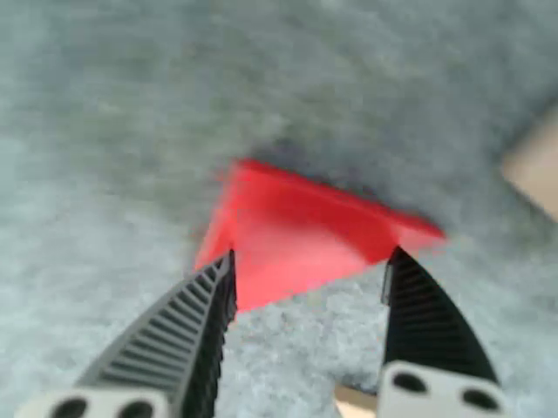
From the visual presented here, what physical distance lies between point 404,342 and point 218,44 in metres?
0.085

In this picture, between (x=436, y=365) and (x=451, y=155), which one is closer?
(x=436, y=365)

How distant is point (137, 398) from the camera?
0.071 m

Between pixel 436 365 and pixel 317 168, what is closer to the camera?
pixel 436 365

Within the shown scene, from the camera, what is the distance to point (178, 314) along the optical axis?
0.095 m

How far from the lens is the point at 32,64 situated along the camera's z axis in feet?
0.342

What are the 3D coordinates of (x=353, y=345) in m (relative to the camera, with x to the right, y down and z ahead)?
(0.034, 0.056, 0.160)

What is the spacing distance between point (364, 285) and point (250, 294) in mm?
40

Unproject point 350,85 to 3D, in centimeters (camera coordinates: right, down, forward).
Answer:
(2.2, -3.3, 10.8)

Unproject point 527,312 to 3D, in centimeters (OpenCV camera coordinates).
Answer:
(9.6, 4.0, 14.9)

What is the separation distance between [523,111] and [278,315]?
0.102 meters

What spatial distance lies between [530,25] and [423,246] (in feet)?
0.226

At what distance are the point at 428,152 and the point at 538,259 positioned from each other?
60mm

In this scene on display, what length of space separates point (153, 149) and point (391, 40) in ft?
0.237

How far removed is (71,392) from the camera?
0.238 feet

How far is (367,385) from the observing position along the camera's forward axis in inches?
6.87

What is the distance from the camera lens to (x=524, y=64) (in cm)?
10.7

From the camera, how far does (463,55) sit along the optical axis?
0.343 feet

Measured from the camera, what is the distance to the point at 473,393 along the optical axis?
0.233ft

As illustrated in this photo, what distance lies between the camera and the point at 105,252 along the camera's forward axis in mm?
133
